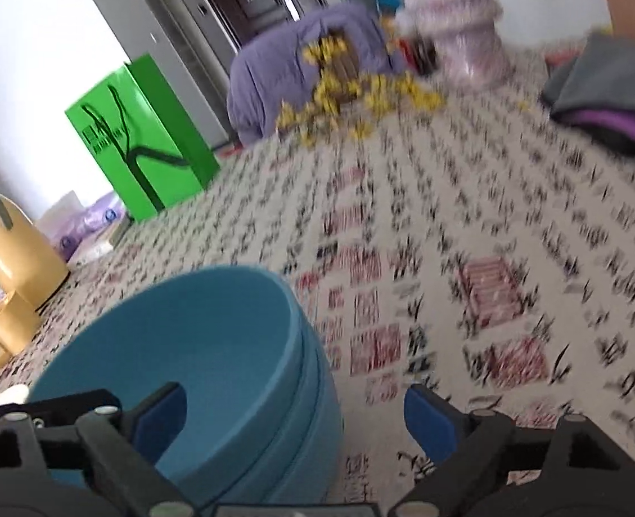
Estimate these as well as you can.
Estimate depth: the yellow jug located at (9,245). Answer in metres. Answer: Maybe 0.641m.
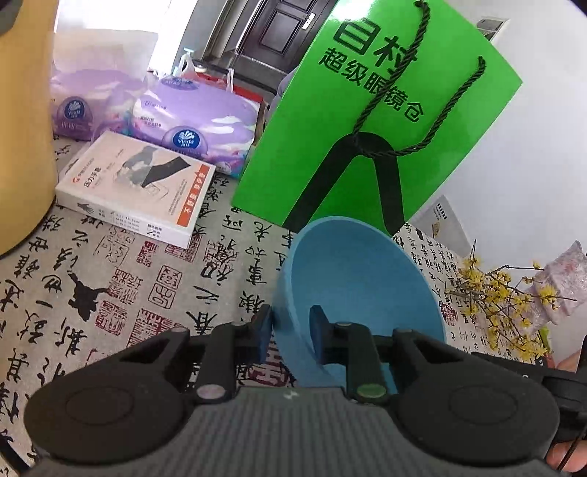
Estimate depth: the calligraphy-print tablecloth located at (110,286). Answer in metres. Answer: Maybe 0.166m.
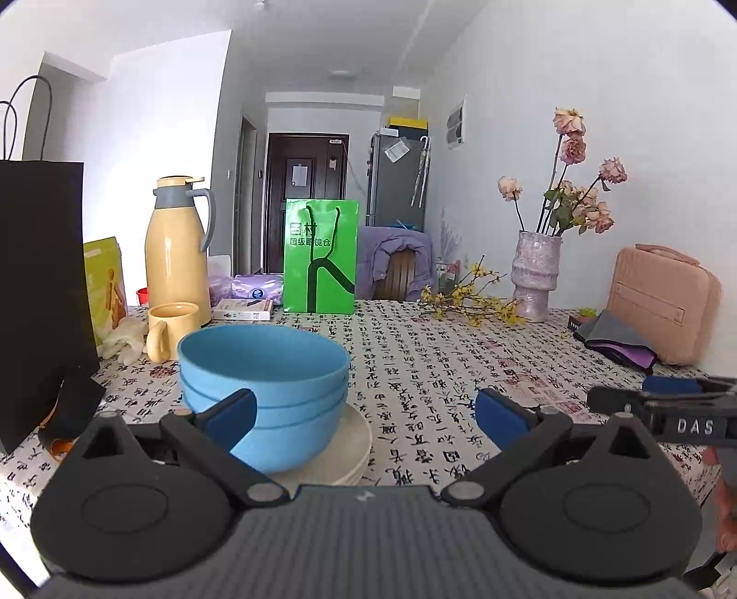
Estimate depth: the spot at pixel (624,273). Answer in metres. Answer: Maybe 0.731m.
